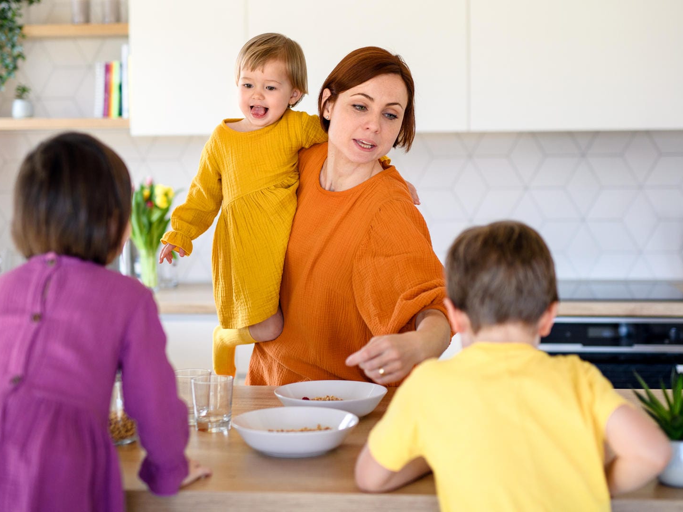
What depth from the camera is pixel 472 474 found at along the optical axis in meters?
1.02

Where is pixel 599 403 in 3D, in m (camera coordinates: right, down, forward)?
(0.33, 0.19, 1.03)

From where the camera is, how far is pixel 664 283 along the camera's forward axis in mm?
3283

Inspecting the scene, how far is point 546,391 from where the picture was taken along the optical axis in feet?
3.38

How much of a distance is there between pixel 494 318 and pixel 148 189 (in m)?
2.38

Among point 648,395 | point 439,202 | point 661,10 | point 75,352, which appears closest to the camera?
point 75,352

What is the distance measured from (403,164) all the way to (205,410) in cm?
217

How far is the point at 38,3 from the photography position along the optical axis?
332 centimetres

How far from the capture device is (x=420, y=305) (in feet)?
5.03

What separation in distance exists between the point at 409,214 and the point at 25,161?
812 millimetres

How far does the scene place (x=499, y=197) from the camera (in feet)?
11.1

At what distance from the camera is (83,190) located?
1.09 metres

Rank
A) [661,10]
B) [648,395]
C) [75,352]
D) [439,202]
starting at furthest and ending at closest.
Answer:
1. [439,202]
2. [661,10]
3. [648,395]
4. [75,352]

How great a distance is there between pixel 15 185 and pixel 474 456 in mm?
734

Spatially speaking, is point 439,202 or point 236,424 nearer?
point 236,424

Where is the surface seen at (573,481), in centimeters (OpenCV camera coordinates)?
(29, 29, 102)

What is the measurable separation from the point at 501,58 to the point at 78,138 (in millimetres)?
2127

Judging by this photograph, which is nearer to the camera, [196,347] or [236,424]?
[236,424]

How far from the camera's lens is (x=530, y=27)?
9.60 feet

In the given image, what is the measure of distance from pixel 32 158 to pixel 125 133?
2469 mm

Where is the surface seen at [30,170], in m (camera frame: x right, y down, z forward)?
(-0.43, -0.12, 1.09)

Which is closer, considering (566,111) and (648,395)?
(648,395)

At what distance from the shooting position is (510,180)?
339 centimetres
